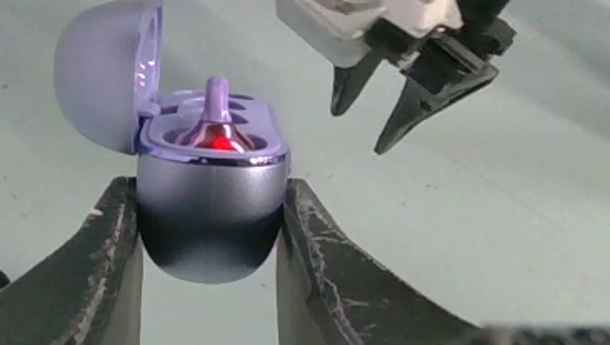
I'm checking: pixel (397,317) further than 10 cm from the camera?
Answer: Nope
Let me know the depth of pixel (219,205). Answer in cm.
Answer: 12.1 cm
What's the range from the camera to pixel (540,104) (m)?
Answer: 0.562 m
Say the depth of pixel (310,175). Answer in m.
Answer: 0.485 m
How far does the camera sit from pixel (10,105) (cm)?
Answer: 46.0 cm
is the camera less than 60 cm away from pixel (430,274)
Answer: Yep
